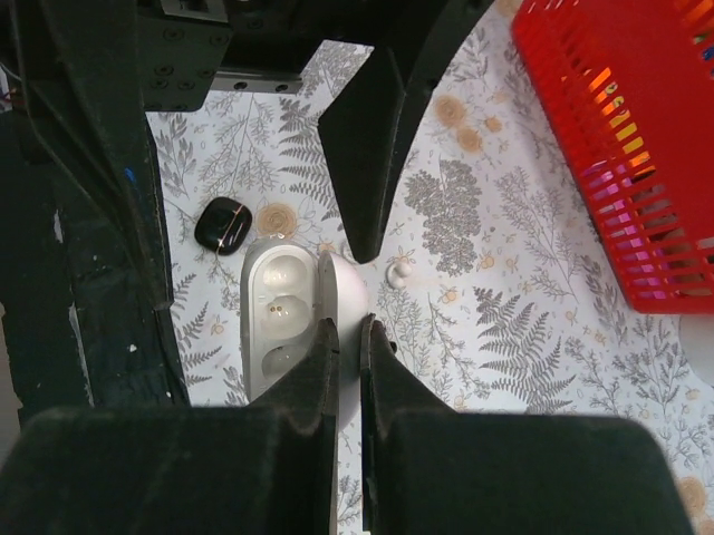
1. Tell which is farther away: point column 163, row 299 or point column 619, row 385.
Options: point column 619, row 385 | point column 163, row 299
point column 619, row 385
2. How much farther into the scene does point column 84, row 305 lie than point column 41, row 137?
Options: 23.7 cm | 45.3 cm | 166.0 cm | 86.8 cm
23.7 cm
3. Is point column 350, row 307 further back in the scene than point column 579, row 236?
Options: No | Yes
No
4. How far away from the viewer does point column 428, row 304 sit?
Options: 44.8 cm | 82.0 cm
44.8 cm
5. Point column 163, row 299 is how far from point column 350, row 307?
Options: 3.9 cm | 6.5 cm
6.5 cm
